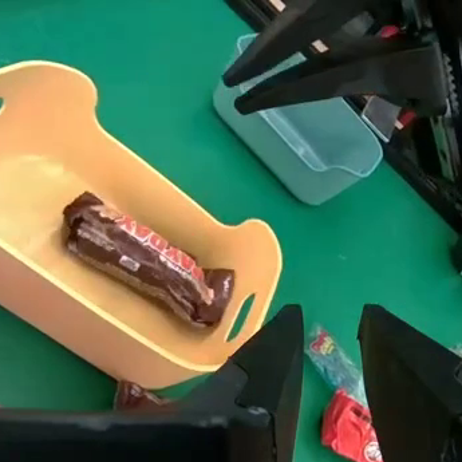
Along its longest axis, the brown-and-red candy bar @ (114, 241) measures 9.4 cm.
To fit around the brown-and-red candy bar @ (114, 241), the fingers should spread 3.0 cm.
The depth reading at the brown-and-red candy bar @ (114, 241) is 21.6 cm.
